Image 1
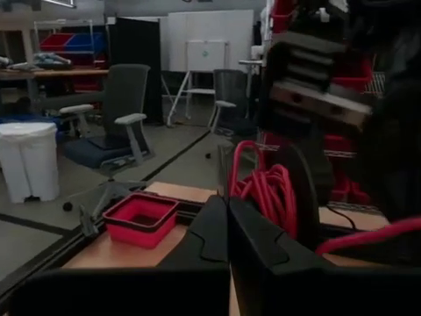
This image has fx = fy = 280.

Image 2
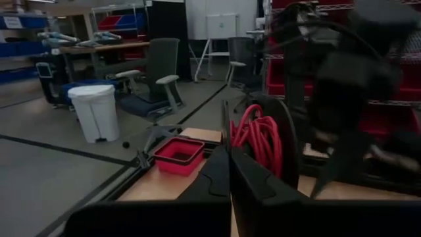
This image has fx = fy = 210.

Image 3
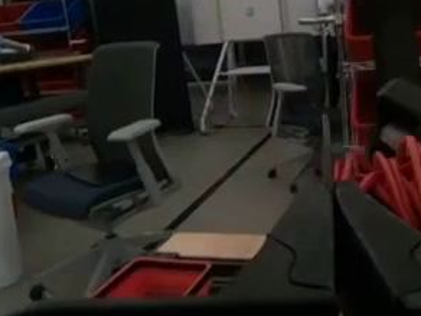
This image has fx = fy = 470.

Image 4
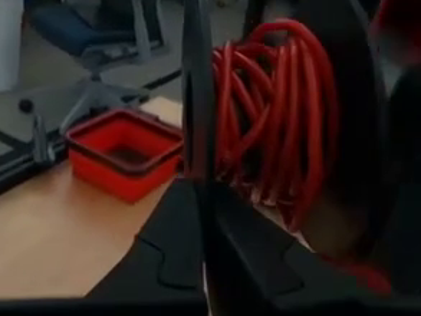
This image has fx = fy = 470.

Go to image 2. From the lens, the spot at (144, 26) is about 4.50 m away.
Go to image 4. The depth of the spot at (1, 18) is 2.17 m.
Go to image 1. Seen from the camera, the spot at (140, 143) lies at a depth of 1.98 m.
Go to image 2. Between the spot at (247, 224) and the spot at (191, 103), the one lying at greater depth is the spot at (191, 103).
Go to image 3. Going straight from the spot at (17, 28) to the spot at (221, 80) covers 2.04 m.
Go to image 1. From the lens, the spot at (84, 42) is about 4.49 m away.
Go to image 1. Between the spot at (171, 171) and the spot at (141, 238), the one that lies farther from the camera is the spot at (171, 171).
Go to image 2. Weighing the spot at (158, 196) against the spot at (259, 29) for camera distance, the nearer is the spot at (158, 196).
